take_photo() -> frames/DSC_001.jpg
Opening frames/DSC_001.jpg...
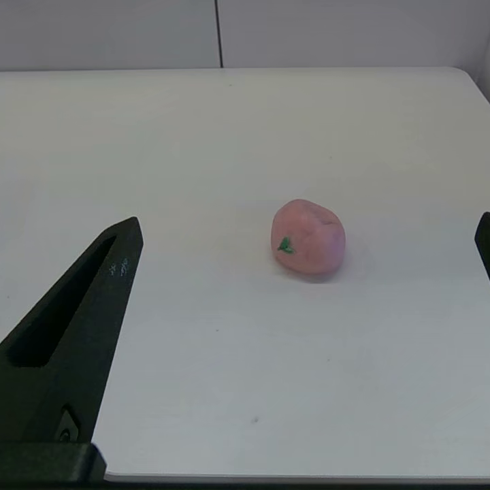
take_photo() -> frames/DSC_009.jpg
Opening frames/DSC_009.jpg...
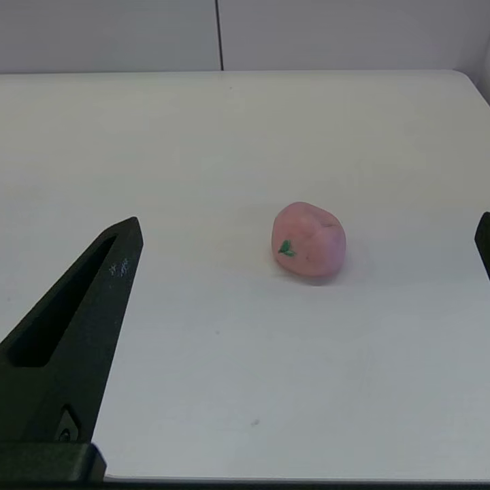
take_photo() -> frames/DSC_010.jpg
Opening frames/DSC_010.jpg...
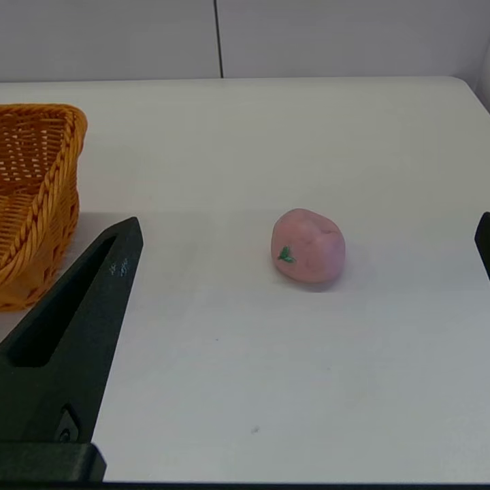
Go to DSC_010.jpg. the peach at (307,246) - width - 5.6cm
